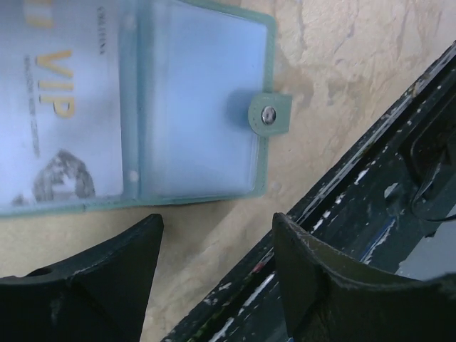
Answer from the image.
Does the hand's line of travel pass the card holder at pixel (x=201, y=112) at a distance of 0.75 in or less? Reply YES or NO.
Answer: NO
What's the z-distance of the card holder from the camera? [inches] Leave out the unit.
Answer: 5.9
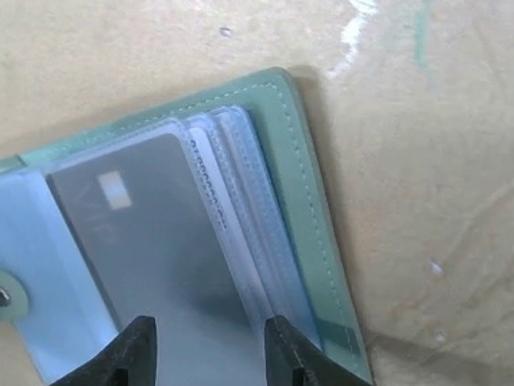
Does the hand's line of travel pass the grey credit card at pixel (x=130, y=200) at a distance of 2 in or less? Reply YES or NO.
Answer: YES
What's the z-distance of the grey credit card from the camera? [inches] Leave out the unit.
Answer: 6.5
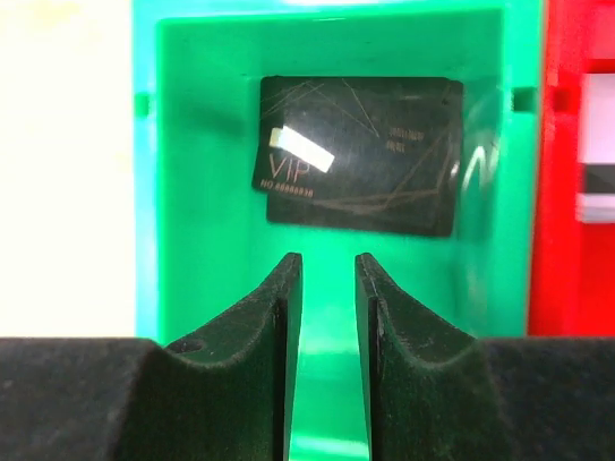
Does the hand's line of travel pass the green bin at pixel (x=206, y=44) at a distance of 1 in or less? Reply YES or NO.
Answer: NO
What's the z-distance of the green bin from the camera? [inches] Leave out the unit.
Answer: 5.7
